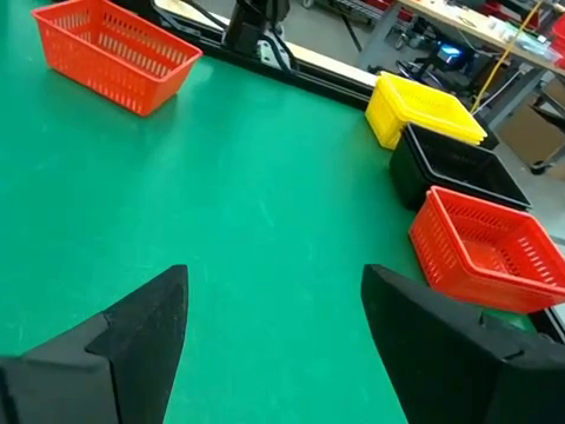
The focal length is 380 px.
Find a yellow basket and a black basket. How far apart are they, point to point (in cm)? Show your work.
Yellow basket: pixel (457, 125), depth ≈ 53.1 cm
Black basket: pixel (450, 166), depth ≈ 53.0 cm
Offset across the image ≈ 5.9 cm
Depth offset = 53.1 - 53.0 = 0.1 cm
Total distance = √(offset across the image² + depth offset²) = √(5.9² + 0.1²) = 5.9 cm
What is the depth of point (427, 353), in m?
0.075
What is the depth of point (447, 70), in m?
3.406
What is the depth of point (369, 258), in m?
0.388
